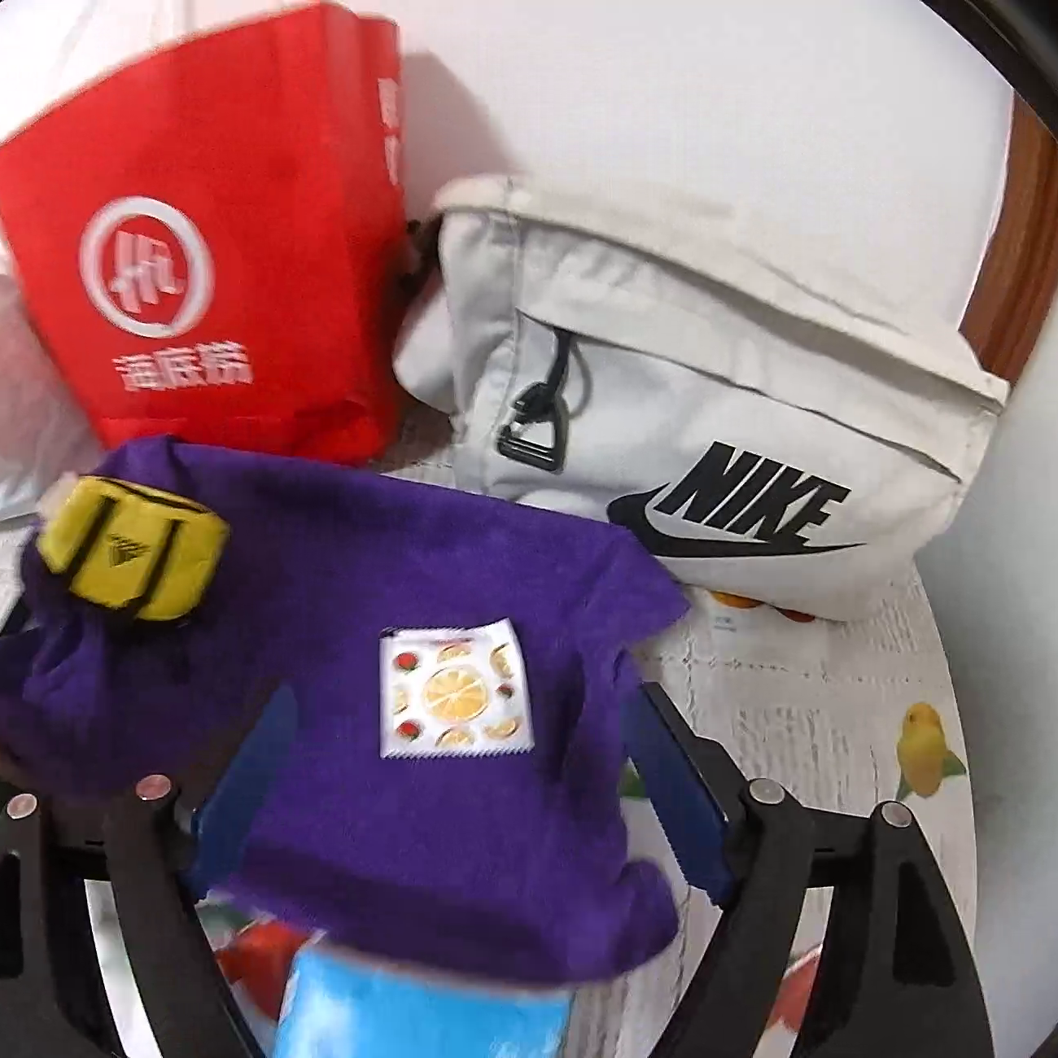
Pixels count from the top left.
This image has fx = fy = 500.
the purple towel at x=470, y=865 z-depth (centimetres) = 17.4
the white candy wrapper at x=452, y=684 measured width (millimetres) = 66
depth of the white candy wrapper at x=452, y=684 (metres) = 0.222
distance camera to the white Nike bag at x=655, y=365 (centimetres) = 18.1
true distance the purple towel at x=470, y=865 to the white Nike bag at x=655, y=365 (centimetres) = 21.5
